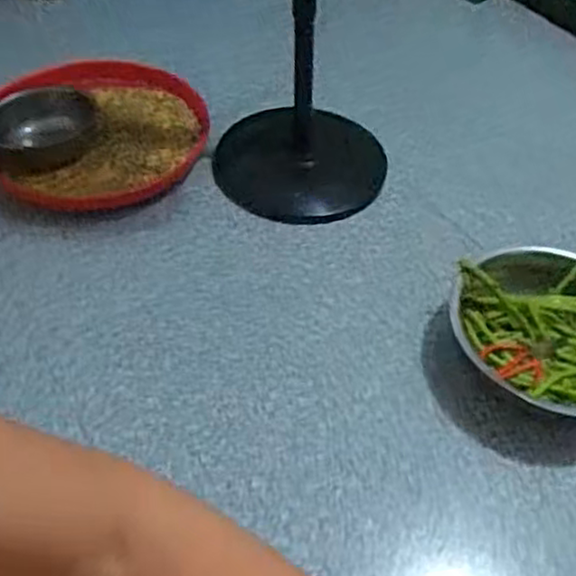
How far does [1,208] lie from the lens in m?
1.28

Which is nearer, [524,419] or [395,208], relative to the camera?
[524,419]

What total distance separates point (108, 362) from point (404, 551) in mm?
514

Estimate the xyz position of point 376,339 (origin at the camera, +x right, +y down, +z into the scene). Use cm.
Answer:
(14.7, 8.5, 117.3)

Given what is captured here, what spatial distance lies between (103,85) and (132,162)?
211mm

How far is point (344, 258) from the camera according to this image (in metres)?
1.27

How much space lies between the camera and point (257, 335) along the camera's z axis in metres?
1.16

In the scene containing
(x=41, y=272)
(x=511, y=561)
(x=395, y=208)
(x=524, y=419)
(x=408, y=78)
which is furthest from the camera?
(x=408, y=78)

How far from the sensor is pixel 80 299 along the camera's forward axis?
1.18 metres

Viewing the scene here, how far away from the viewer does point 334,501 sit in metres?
1.00

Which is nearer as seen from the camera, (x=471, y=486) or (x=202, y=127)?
(x=471, y=486)

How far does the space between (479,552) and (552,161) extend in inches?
35.82

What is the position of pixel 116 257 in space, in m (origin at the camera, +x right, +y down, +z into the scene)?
(-0.298, -0.054, 1.232)

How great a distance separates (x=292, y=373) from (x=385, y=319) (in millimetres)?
193

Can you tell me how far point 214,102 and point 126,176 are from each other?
0.40m

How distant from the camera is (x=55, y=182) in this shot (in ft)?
4.25

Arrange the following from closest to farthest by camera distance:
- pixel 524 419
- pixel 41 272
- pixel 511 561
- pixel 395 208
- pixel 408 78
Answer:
pixel 511 561 → pixel 524 419 → pixel 41 272 → pixel 395 208 → pixel 408 78

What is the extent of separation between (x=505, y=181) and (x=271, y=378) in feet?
2.18

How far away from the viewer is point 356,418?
3.525 feet

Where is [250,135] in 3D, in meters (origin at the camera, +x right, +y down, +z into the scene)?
(-0.073, -0.300, 1.376)

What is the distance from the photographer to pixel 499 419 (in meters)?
1.07

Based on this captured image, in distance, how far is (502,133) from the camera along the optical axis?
154.2 centimetres

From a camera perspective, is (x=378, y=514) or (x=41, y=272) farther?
(x=41, y=272)
